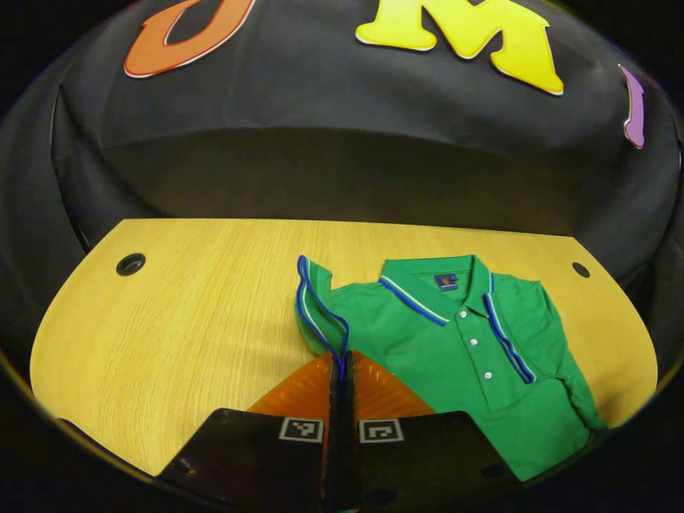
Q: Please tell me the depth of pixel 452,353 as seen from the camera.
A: The depth is 182mm.
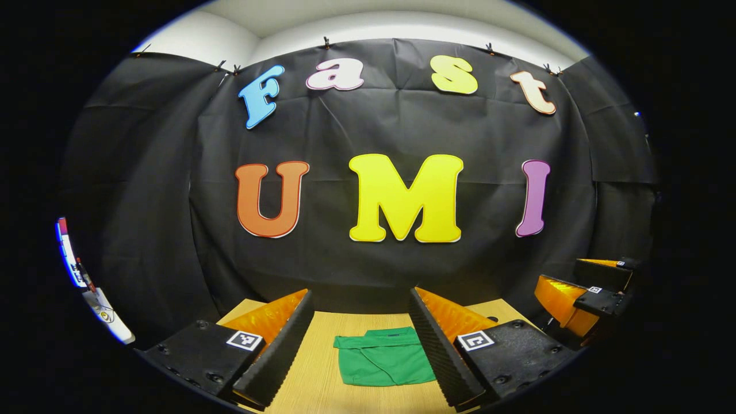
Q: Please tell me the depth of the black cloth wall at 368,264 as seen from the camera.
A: The depth is 518mm.
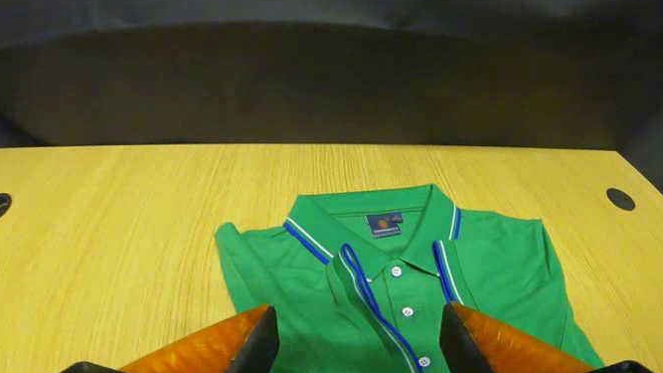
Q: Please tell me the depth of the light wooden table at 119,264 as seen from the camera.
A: The depth is 230mm.
